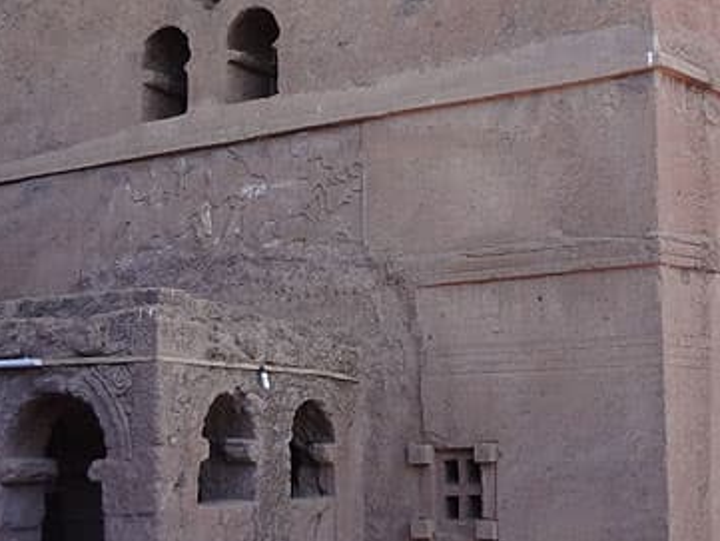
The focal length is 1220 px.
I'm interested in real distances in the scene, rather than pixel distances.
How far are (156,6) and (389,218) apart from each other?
2.96 meters

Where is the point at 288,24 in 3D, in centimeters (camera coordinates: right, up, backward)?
(-56, 186, -949)

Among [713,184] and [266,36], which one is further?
[266,36]

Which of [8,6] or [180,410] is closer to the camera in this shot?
[180,410]

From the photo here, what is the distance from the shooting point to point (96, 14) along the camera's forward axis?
10626 millimetres

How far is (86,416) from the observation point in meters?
9.69

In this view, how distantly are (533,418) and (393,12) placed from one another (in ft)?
10.3

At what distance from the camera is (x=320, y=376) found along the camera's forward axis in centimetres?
823

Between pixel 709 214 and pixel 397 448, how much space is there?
265 cm

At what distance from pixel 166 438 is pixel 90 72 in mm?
4811

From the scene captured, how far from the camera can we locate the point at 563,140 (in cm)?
824

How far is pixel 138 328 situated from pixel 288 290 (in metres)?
2.38

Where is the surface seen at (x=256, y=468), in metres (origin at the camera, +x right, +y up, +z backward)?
(-0.65, -1.23, -7.49)

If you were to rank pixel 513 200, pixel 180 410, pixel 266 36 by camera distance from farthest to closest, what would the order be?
pixel 266 36 → pixel 513 200 → pixel 180 410

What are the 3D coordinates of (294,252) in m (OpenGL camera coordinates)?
(-0.50, 0.13, -9.18)

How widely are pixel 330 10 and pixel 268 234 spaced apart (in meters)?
1.73

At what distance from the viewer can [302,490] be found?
8.56 meters

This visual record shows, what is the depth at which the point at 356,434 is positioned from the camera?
8632 mm

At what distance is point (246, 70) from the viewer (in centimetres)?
1002

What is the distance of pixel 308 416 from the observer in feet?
27.9

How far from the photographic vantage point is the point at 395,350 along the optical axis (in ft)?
28.4

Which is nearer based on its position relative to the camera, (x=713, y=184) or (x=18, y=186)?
(x=713, y=184)

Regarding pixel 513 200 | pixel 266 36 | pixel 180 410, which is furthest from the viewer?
pixel 266 36
